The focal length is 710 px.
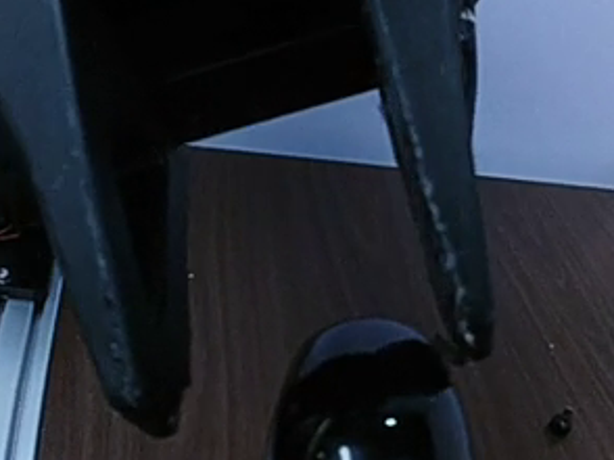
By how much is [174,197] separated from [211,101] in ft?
0.08

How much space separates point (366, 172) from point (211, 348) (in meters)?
0.32

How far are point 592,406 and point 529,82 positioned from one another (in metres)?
0.42

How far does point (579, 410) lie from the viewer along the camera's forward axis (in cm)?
53.7

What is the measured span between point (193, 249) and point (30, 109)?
20.49 inches

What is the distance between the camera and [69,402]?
0.45 meters

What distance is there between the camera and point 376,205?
71.5 cm

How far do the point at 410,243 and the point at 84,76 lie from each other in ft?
1.98

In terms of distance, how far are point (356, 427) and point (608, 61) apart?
85.7 centimetres

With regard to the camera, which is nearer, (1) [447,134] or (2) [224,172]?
(1) [447,134]

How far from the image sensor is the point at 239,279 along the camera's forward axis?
0.59 meters

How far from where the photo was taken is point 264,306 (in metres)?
0.57

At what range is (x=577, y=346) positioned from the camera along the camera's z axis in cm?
60.0

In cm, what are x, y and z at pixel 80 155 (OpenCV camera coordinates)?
(-2.9, -0.9, 8.6)

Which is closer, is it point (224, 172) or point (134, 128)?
point (134, 128)

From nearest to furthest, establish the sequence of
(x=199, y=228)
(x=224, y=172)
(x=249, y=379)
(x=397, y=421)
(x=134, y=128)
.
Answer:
1. (x=397, y=421)
2. (x=134, y=128)
3. (x=249, y=379)
4. (x=199, y=228)
5. (x=224, y=172)

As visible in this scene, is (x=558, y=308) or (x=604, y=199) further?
(x=604, y=199)

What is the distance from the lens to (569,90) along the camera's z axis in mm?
829

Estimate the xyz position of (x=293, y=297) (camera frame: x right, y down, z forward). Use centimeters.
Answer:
(-1.1, 5.6, 58.2)

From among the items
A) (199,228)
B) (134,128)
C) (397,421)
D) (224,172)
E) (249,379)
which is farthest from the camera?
(224,172)

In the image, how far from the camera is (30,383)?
45.0 cm

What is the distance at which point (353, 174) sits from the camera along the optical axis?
75.9 centimetres

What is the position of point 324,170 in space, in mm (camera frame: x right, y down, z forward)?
(19, -63, 750)
